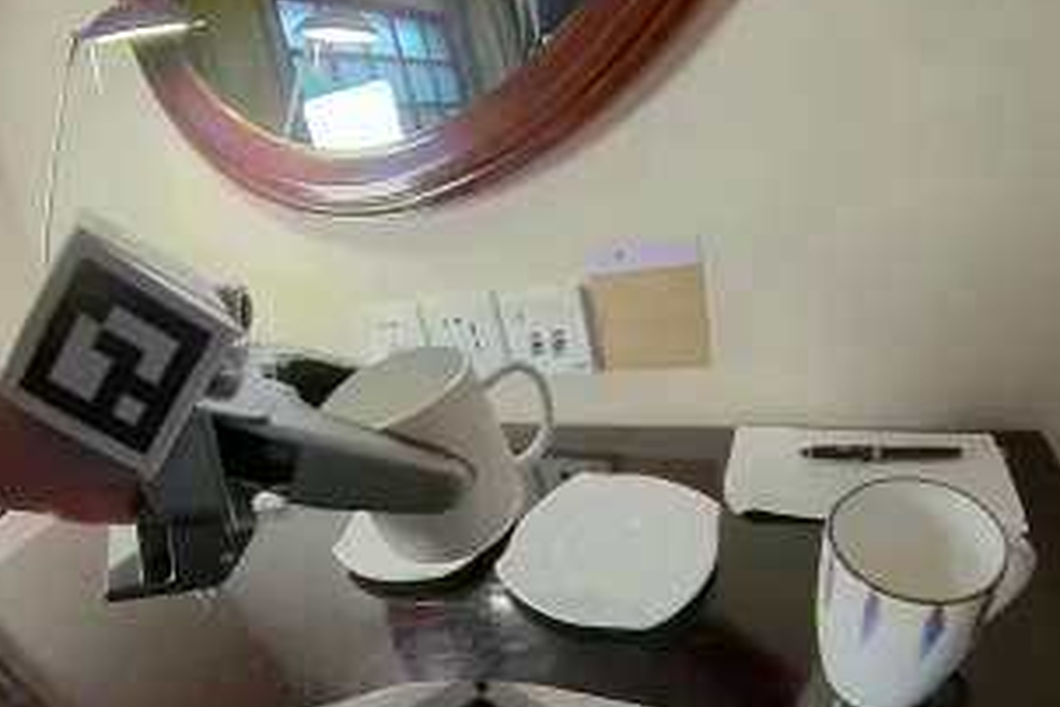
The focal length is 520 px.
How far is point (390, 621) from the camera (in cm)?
34.9
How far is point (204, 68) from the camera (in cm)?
54.1
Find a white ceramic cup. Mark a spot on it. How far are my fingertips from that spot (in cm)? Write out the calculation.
Where the fingertips would meet: at (446, 660), depth ≈ 10.7 cm
White ceramic cup: at (446, 425), depth ≈ 23.4 cm
Ahead = object depth − fingertip depth = 23.4 − 10.7 = 12.7 cm
Right of the fingertips ≈ -0.8 cm
Down from the fingertips ≈ -4.8 cm
Distance = √(ahead² + right² + down²) = √(12.7² + (-0.8)² + (-4.8)²) = 13.6 cm
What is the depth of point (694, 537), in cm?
33.1
